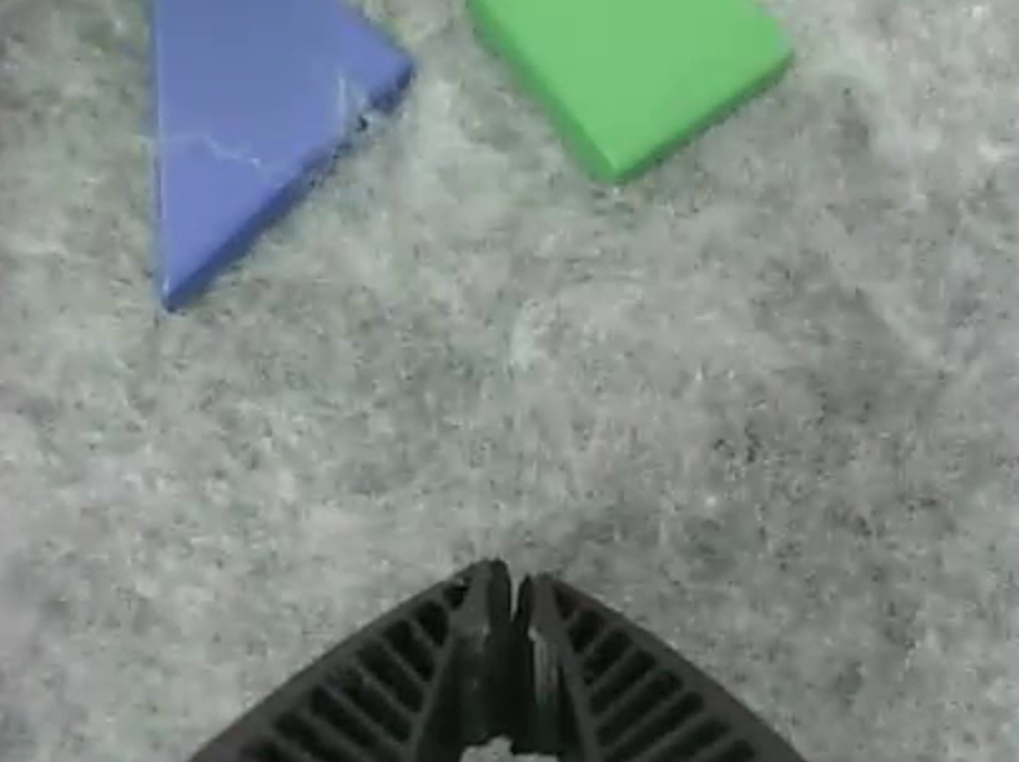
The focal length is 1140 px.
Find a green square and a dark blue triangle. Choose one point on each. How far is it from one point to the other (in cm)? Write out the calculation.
Green square: at (632, 26), depth ≈ 17.3 cm
Dark blue triangle: at (247, 69), depth ≈ 16.0 cm
Gap in the image plane ≈ 5.6 cm
Depth gap = 17.3 − 16.0 = 1.3 cm
Distance = √(gap in the image plane² + depth gap²) = √(5.6² + 1.3²) = 5.7 cm
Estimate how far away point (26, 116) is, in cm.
16.0
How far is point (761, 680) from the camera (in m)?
0.162
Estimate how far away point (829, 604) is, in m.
0.166
